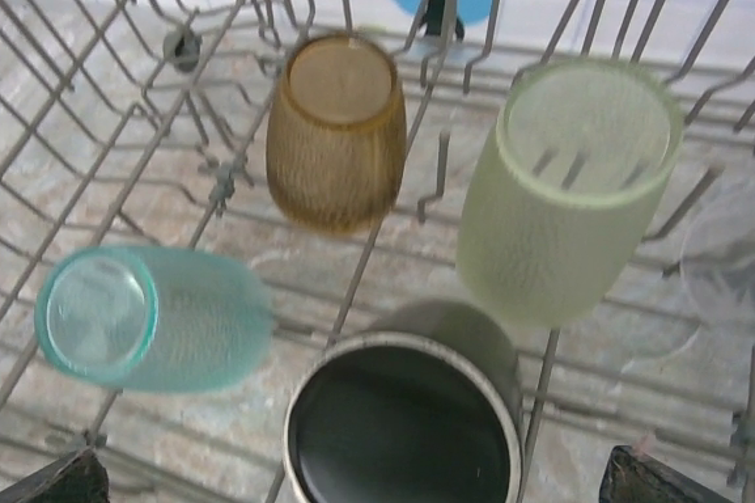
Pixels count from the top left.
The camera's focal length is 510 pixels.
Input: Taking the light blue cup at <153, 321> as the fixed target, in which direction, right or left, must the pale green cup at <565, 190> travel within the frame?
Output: left
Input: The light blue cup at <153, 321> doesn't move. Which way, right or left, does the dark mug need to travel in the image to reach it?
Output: left
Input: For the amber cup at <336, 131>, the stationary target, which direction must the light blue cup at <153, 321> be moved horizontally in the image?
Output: right
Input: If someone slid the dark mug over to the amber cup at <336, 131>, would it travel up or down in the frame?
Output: up
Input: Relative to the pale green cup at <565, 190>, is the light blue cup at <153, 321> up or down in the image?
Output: down
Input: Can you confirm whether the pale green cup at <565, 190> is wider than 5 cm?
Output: yes
